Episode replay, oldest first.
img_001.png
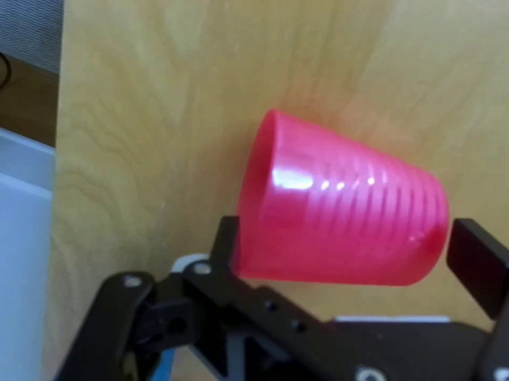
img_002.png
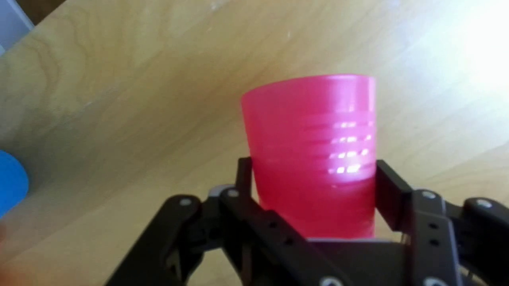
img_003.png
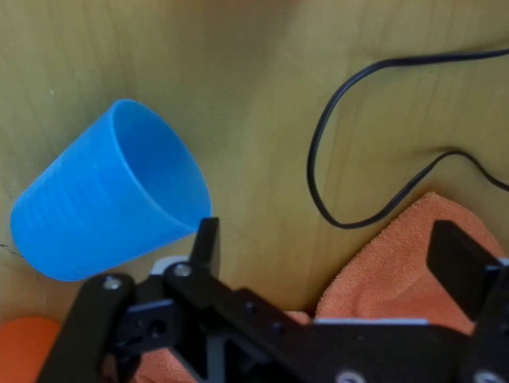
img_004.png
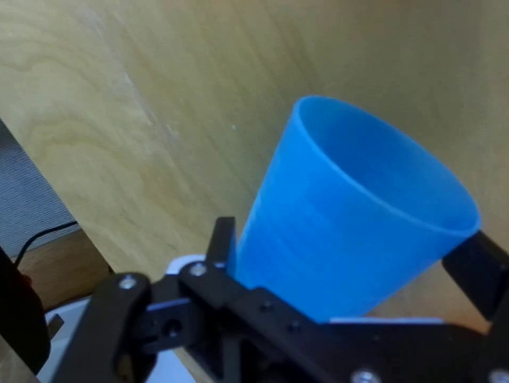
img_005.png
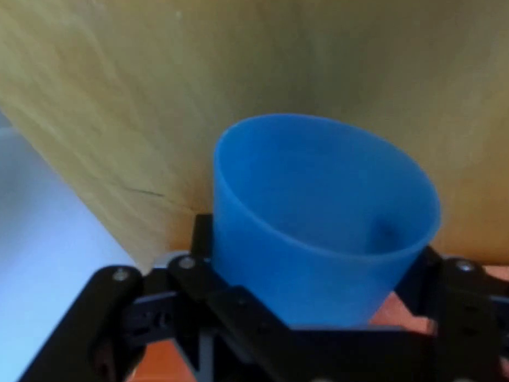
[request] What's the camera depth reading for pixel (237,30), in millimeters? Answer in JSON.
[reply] {"result_mm": 148}
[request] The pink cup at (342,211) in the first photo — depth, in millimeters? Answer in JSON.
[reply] {"result_mm": 151}
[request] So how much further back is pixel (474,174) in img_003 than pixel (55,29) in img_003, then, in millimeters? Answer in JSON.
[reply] {"result_mm": 111}
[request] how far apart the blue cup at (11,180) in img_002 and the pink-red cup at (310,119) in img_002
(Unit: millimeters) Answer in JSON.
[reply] {"result_mm": 263}
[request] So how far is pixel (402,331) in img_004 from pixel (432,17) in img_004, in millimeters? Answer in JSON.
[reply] {"result_mm": 126}
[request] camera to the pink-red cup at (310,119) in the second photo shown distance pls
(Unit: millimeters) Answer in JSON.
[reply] {"result_mm": 128}
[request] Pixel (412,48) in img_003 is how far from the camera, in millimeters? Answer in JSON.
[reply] {"result_mm": 239}
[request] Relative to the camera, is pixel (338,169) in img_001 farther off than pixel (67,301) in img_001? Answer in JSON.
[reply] {"result": false}
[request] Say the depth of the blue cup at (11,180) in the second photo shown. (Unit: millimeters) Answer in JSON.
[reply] {"result_mm": 248}
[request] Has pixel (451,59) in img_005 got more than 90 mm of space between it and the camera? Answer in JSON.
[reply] {"result": true}
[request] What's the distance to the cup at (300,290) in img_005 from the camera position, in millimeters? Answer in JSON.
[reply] {"result_mm": 126}
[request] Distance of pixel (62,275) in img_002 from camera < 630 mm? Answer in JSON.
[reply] {"result": true}
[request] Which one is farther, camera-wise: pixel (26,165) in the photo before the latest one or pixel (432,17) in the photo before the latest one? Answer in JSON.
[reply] {"result": "pixel (26,165) in the photo before the latest one"}
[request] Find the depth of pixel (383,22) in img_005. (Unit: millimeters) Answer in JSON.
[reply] {"result_mm": 144}
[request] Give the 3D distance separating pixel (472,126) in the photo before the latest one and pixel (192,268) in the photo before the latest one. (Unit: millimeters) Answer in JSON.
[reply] {"result_mm": 138}
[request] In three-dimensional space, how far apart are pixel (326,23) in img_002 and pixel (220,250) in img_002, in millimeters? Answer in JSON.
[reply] {"result_mm": 219}
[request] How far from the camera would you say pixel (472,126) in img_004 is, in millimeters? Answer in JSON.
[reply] {"result_mm": 171}
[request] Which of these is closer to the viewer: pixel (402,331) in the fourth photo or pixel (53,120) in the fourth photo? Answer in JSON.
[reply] {"result": "pixel (402,331) in the fourth photo"}
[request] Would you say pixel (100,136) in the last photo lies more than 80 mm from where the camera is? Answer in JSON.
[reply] {"result": true}
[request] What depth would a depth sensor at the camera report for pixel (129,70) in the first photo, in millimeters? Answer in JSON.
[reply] {"result_mm": 202}
